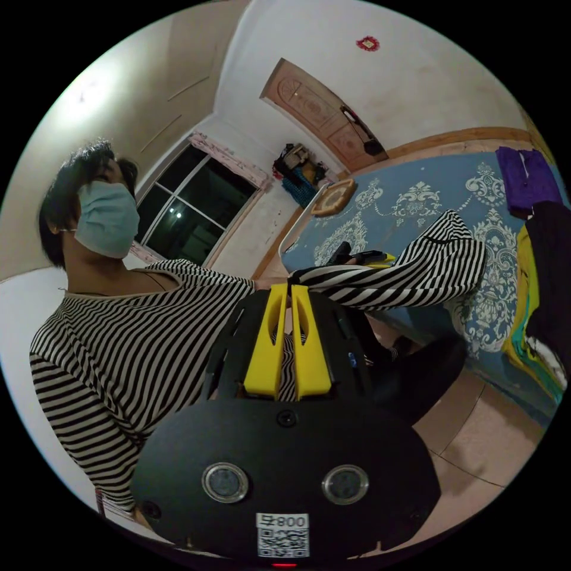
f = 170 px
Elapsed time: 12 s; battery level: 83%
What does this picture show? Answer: A fisheye view of a bedroom where a masked person in a striped top sits beside a bed with clothes on it, with a black and yellow gripper in front.
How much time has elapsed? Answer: The elapsed time is 12 s.
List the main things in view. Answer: Person, face mask, bed, clothes, window, door, gripper
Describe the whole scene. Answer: A person in a face mask and striped top is next to a bed with a blue and white patterned cover in a room with pale walls. Striped, purple, yellow and dark fabrics lie on the bed, and a dark window and a wooden door are behind. A black gripper with yellow fingers fills the lower middle of the view.
How far away from the viewer does the blue patterned bed at <417, 202> sit? (in meters) No need to be exact. Format: JSON Answer: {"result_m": 0.6}
